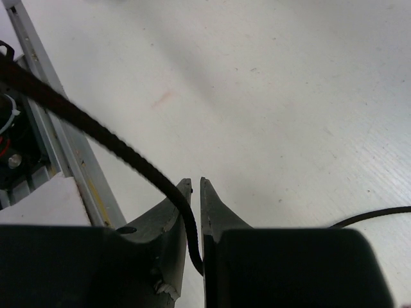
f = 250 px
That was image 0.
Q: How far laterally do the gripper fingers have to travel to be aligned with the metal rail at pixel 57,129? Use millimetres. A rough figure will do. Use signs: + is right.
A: -196
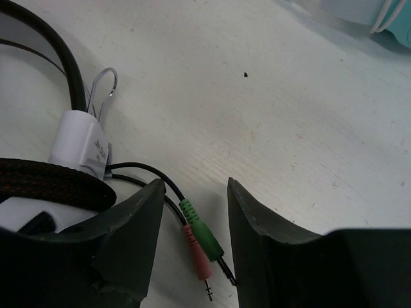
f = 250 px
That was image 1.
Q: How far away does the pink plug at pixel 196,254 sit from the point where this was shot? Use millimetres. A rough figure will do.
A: 157
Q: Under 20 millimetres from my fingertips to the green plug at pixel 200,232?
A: nope
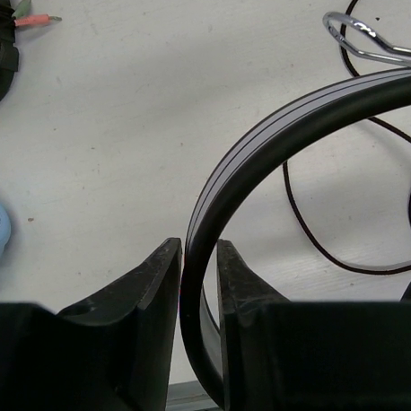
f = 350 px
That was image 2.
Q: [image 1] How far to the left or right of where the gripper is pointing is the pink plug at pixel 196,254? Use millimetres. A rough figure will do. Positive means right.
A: 1
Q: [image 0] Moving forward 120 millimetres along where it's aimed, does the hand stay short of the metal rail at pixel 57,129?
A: yep
